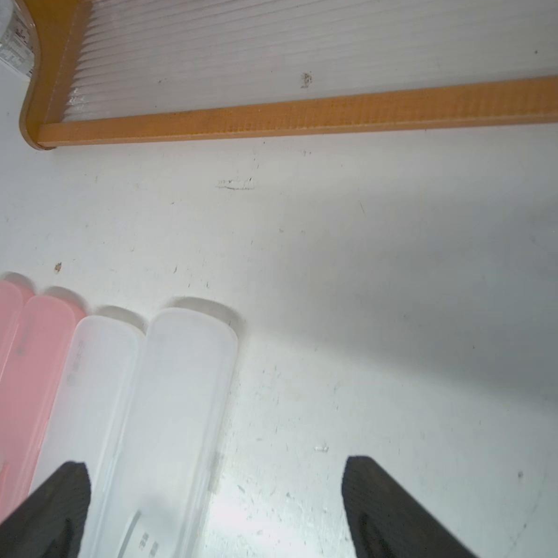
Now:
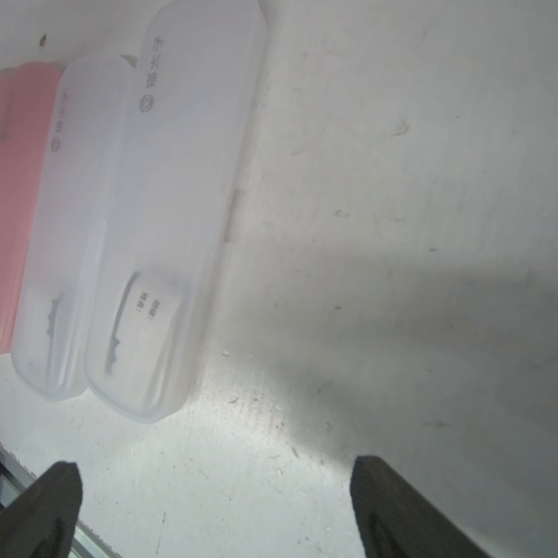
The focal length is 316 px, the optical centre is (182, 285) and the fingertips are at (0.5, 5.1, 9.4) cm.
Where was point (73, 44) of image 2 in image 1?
[86, 282]
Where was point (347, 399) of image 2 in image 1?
out of view
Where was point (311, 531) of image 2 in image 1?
out of view
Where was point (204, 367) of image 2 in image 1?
out of view
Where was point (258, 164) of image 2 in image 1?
[232, 438]
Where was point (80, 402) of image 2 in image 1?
out of view
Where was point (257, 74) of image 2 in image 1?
[231, 372]
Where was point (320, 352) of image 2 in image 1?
out of view
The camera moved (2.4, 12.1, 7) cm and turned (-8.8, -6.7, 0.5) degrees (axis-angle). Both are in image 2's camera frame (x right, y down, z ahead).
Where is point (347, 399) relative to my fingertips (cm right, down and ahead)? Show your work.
In image 1: out of view, so can't triangulate
Depth ~ 13.1 cm
Right of the camera ~ 6.8 cm
Down from the camera ~ 4.4 cm
From the fingertips = (right, down, depth) - fingertips = (6.8, 4.4, 13.1) - (0.5, 5.1, 9.4) = (6.3, -0.7, 3.7) cm
If I closed now, would that point be between the fingertips? no
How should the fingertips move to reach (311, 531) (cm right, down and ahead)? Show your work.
In image 1: out of view, so can't triangulate
Depth ~ 13.6 cm
Right of the camera ~ 5.5 cm
Down from the camera ~ 9.9 cm
From the fingertips = (right, down, depth) - fingertips = (5.5, 9.9, 13.6) - (0.5, 5.1, 9.4) = (5.0, 4.8, 4.2) cm
If I closed now, would that point be between the fingertips? no
